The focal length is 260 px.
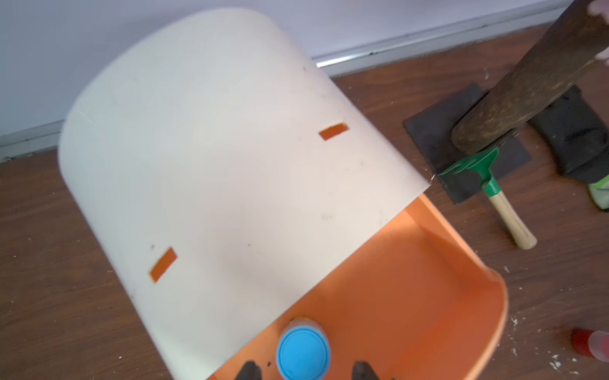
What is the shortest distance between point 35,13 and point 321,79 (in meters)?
0.33

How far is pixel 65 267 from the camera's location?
14.07 inches

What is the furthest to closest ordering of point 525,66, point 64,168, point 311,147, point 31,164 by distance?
1. point 31,164
2. point 525,66
3. point 64,168
4. point 311,147

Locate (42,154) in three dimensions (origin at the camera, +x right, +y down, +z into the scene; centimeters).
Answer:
(-40.8, -5.1, 40.9)

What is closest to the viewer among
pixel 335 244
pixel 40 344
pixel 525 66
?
pixel 335 244

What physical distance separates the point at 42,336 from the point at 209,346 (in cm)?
39.4

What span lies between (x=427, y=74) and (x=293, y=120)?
39.4 cm

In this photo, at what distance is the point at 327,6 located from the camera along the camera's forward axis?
37.1 cm

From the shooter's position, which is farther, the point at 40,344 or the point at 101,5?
the point at 40,344

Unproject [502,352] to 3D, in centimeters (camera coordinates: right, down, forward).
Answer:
(27.1, 20.8, 33.3)

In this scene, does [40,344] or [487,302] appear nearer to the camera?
[487,302]

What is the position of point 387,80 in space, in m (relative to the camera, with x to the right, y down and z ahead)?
(0.137, -0.164, 0.446)

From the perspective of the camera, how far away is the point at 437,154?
0.41m

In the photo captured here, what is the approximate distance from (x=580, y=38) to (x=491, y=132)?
0.13 meters

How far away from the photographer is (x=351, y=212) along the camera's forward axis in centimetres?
12.6

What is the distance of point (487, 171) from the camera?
1.201 feet

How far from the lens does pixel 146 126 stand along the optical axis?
146 millimetres

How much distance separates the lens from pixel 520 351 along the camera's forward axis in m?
0.33

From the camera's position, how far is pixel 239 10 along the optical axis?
0.18 metres

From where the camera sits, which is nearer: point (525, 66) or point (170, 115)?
point (170, 115)

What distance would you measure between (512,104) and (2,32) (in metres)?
0.56

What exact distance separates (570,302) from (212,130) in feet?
1.67

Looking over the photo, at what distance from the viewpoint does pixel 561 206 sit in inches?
15.52
